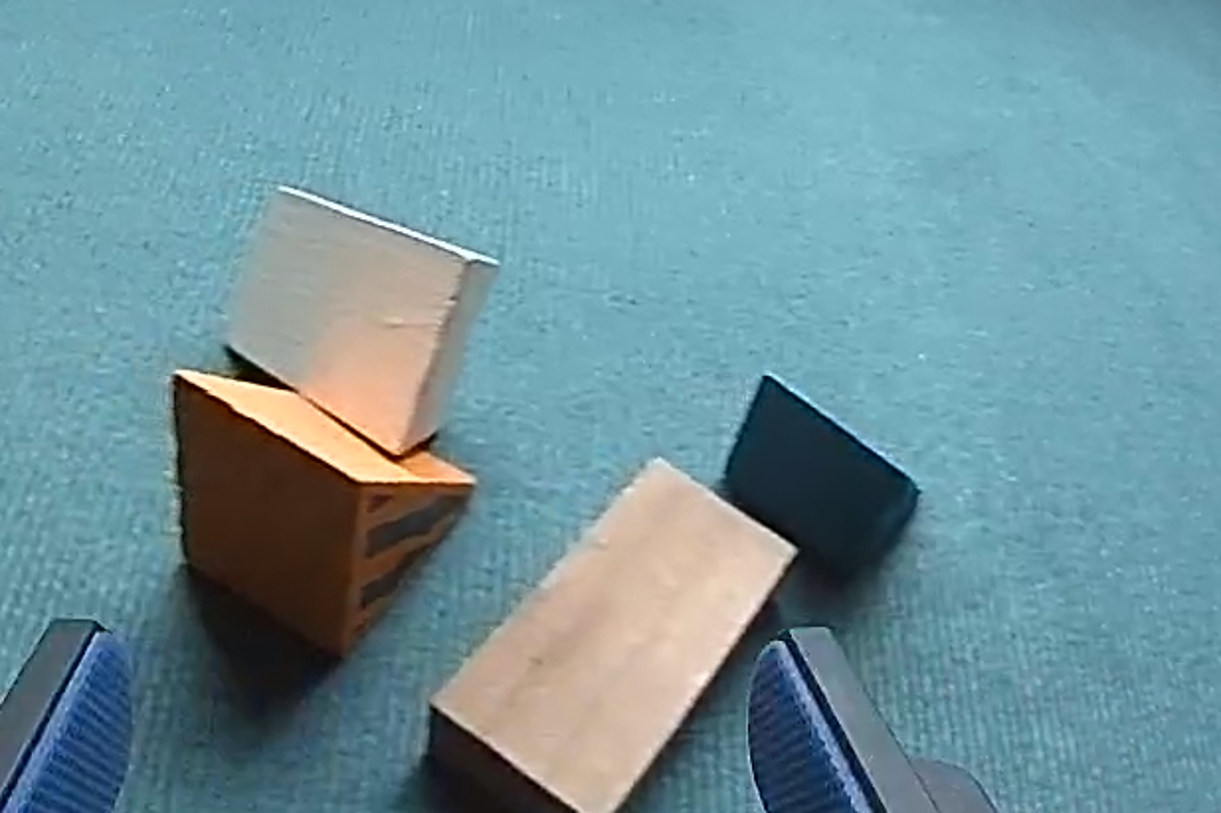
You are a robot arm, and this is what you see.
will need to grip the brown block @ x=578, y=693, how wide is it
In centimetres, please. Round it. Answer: 3 cm
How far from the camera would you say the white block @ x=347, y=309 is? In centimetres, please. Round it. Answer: 18 cm
